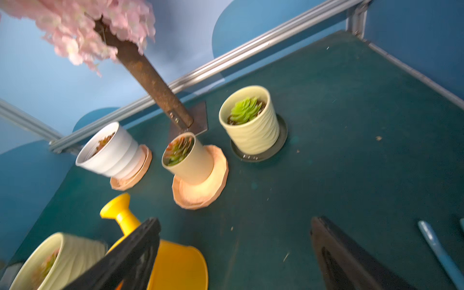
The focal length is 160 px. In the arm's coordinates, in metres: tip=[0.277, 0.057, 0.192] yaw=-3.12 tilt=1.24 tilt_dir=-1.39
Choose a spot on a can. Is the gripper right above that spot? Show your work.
Can: pixel (176, 266)
Spot straight below the gripper: (288, 274)
Error right in the image ≈ -0.130 m
Error up in the image ≈ 0.005 m
Image right, in the arm's axes = (cos(yaw), sin(yaw)) = (cos(-3.12), sin(-3.12)) = (-1.000, -0.022)
Image up, in the arm's axes = (-sin(yaw), cos(yaw)) = (0.022, -1.000)
Move = error right × image right + error up × image up = -0.130 × (-1.000, -0.022) + 0.005 × (0.022, -1.000) = (0.130, -0.002) m
New position = tip + move = (0.277, 0.057) + (0.130, -0.002) = (0.407, 0.055) m
Distance to move = √(0.130² + (-0.002)²) = 0.130 m
Lined up (within 0.02 m)? 0.130 ≥ 0.02, so no
